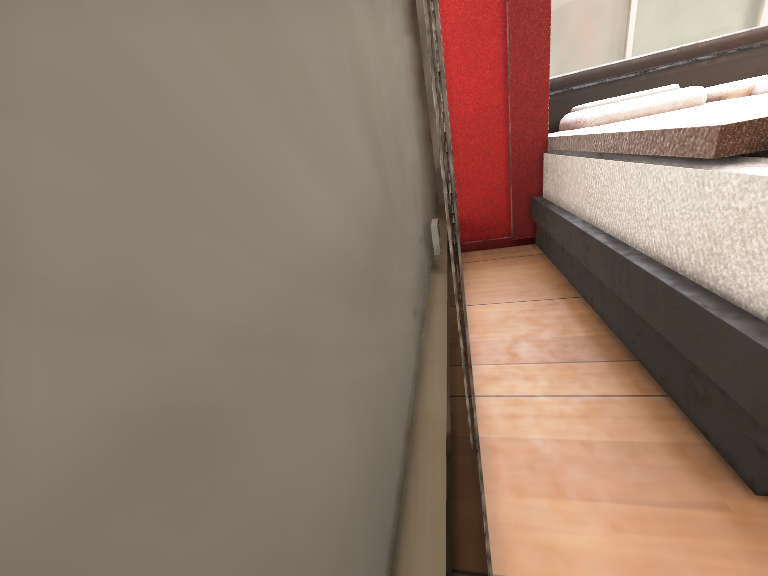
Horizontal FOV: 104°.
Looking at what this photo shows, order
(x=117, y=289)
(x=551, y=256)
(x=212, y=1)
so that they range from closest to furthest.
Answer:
1. (x=117, y=289)
2. (x=212, y=1)
3. (x=551, y=256)

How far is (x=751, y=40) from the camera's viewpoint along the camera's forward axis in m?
1.661

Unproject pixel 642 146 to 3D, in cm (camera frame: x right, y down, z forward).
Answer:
(69.1, -37.8, 79.9)

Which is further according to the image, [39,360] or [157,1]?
[157,1]

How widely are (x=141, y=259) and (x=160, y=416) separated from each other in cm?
7.3

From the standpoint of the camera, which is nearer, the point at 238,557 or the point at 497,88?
the point at 238,557

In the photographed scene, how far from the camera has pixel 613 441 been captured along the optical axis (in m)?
0.640

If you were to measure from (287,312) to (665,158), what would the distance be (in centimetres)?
102.7

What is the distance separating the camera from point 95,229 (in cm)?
12.0

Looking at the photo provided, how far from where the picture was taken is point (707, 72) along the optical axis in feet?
5.767

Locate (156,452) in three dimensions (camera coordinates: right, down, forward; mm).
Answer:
(-103, 74, 135)

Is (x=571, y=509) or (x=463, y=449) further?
(x=463, y=449)

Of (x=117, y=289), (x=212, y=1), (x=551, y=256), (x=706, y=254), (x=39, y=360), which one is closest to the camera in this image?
(x=39, y=360)

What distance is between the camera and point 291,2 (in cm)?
30.4

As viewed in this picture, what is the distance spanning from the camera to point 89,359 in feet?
0.375

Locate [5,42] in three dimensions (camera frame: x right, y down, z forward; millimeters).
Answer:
(-127, -82, 100)

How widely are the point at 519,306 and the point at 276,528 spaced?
3.840ft

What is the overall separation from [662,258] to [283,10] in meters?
0.918

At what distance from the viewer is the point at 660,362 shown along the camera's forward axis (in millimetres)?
730

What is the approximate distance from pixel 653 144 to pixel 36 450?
3.649 feet

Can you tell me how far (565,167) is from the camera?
1.293 metres

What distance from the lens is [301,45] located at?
31.7cm

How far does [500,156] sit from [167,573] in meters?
1.885
